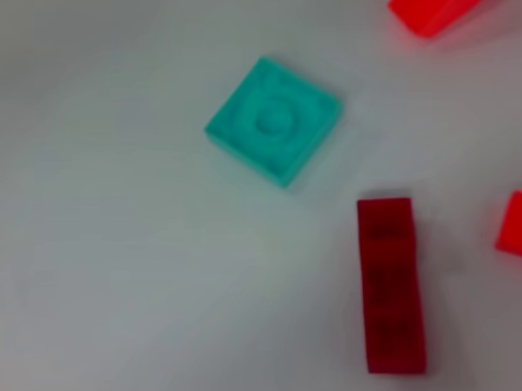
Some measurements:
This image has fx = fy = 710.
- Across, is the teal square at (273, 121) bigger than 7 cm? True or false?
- false
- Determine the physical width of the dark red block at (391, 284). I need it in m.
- 0.016 m
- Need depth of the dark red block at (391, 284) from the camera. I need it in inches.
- 8.1 in
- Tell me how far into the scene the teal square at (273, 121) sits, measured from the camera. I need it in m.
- 0.232 m
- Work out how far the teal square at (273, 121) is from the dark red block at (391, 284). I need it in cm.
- 6.3 cm
